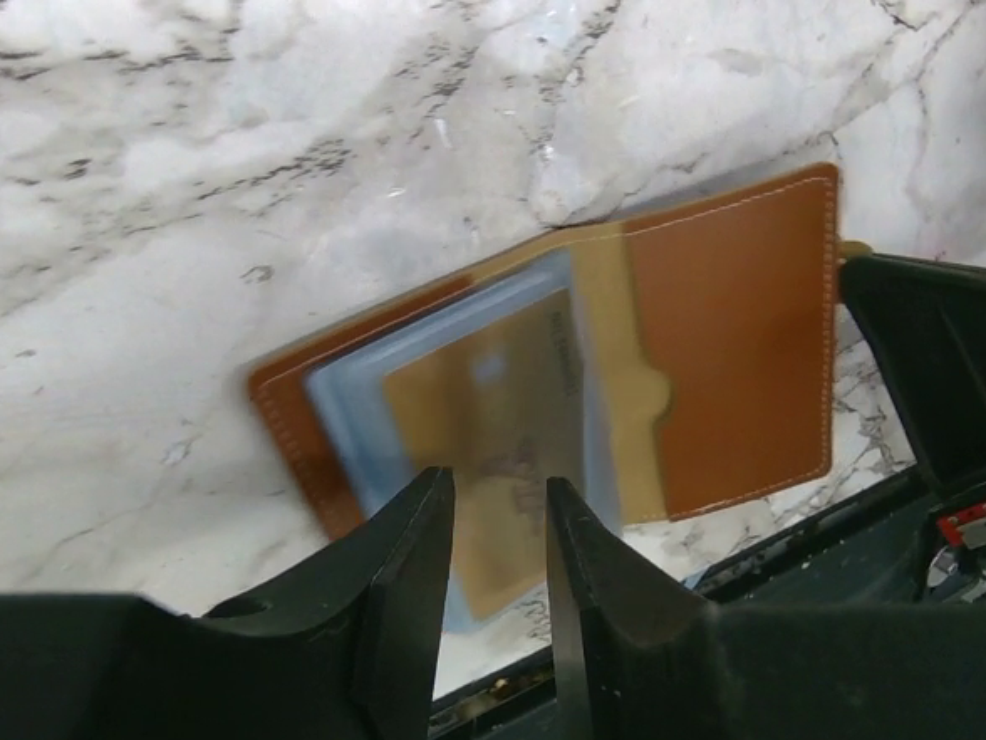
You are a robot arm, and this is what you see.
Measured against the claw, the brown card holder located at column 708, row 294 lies right.
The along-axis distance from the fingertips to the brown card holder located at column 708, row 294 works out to 2.1 inches.
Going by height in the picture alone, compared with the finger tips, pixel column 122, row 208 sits higher.
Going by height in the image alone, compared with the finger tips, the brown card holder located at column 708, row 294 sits higher.
